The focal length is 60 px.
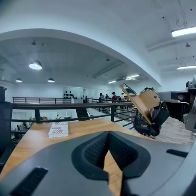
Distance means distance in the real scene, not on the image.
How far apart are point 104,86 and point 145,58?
481.2cm

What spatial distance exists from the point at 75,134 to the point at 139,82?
667.6 centimetres

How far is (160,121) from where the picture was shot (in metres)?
1.062

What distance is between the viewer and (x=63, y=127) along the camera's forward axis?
23.83 inches

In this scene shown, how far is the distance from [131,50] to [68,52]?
12.101ft

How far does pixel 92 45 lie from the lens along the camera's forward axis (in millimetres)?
1320

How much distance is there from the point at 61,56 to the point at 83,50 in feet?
5.495

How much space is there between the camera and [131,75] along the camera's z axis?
210.37 inches

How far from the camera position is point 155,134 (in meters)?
1.063

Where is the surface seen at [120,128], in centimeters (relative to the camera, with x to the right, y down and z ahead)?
(25.1, 35.8, 68.7)

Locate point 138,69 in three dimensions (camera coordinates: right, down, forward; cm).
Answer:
(160.3, -119.5, 216.7)

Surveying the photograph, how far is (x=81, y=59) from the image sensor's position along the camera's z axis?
4358 mm

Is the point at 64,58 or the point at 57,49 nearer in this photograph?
the point at 57,49

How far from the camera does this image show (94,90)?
6980 millimetres

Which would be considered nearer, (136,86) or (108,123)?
(108,123)

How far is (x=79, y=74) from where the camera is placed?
6.478 meters

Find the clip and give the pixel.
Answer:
(140, 103)

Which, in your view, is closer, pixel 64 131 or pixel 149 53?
pixel 64 131
